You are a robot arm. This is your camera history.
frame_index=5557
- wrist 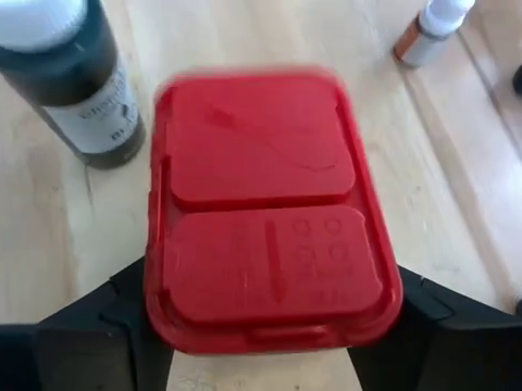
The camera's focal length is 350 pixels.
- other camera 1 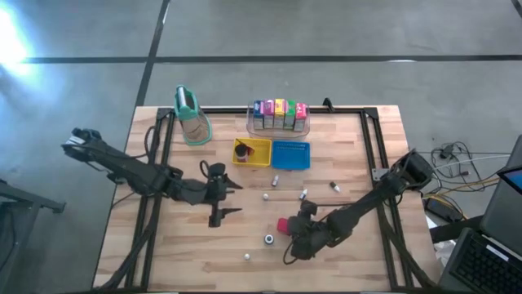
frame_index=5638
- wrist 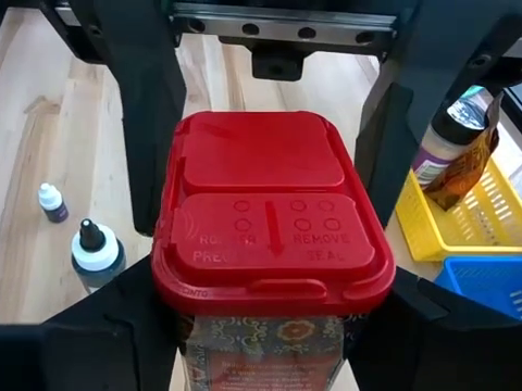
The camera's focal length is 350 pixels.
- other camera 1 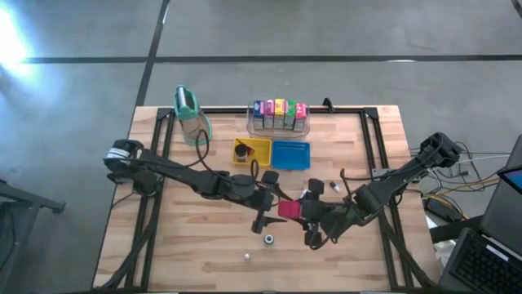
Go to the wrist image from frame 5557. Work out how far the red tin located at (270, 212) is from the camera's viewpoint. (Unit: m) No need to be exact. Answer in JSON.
{"result_m": 0.07}
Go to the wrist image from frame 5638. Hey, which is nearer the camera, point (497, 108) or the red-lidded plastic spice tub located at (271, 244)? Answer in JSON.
{"result": "red-lidded plastic spice tub located at (271, 244)"}
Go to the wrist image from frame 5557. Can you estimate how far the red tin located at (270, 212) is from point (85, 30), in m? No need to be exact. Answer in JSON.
{"result_m": 0.07}
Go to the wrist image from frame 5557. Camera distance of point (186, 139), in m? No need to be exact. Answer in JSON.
{"result_m": 0.07}
